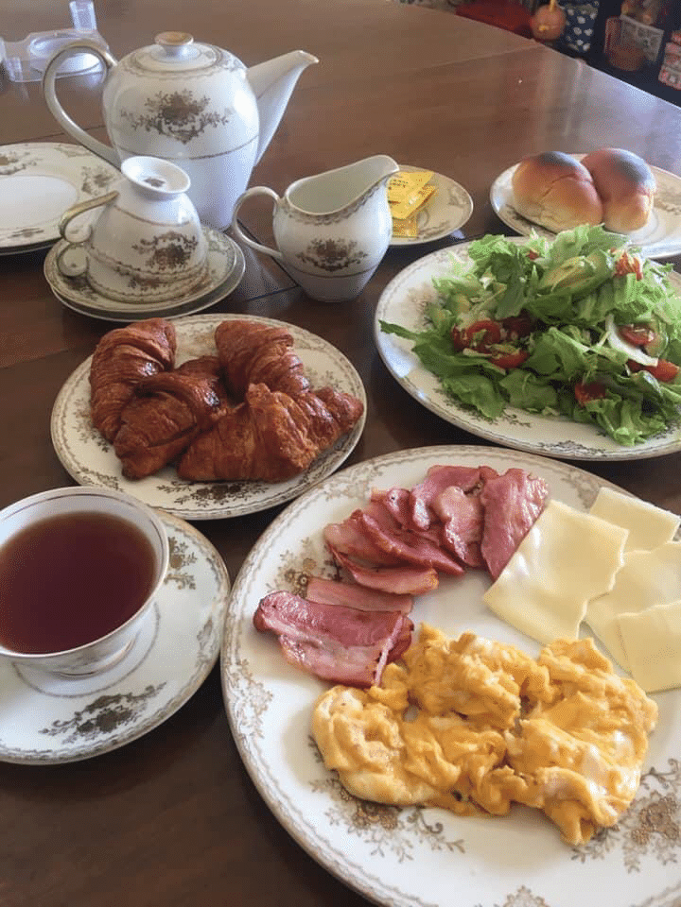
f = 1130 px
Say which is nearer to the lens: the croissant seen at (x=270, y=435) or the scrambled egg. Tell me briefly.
The scrambled egg, I think.
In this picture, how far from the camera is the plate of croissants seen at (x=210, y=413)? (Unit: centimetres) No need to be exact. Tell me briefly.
Approximately 72 centimetres.
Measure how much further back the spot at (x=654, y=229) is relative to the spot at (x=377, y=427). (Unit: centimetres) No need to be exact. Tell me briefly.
Roughly 19 centimetres.
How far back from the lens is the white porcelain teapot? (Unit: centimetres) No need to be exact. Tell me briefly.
That's 83 centimetres.
